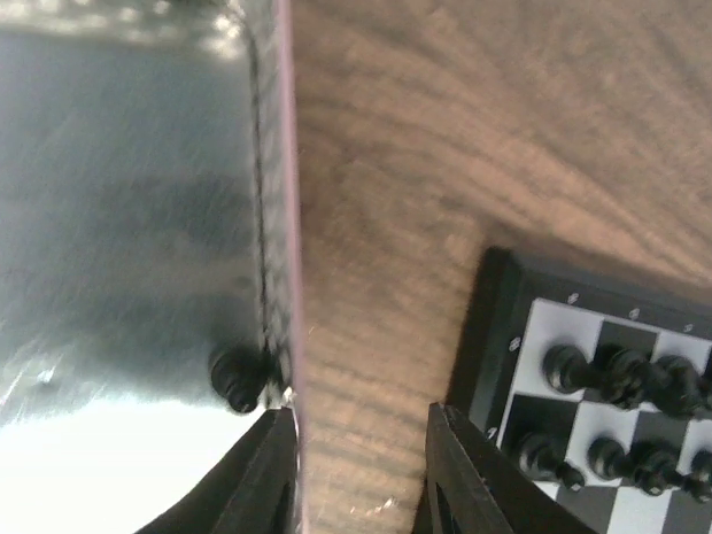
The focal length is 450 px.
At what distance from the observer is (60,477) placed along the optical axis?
0.12 meters

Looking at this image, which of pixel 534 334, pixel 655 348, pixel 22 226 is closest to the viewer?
pixel 22 226

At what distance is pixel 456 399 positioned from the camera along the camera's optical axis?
158mm

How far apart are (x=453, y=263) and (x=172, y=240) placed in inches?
3.61

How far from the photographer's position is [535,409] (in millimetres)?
157

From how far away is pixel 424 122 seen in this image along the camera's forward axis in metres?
0.15

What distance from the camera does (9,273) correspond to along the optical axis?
11.3 centimetres

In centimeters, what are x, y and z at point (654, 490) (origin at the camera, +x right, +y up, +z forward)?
(11.6, -8.7, 17.2)

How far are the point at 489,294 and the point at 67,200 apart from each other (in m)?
0.13

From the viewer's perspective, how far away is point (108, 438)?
4.88 inches

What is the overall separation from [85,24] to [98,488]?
0.12 m

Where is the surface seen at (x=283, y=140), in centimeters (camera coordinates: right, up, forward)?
(-2.0, 3.5, 12.4)

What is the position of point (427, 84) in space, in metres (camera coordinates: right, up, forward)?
(0.024, 0.061, 0.149)

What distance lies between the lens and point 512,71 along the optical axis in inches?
6.28

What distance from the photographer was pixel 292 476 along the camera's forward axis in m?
0.09

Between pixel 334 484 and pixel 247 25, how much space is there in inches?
5.73

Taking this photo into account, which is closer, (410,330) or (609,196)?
(410,330)

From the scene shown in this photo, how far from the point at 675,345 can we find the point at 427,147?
0.13 metres

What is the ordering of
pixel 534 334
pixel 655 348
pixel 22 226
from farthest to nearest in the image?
pixel 655 348 > pixel 534 334 > pixel 22 226

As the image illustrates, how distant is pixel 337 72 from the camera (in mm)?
139

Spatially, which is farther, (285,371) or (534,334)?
(534,334)

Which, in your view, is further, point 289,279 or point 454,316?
point 454,316

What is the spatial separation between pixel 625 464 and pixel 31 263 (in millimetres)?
203
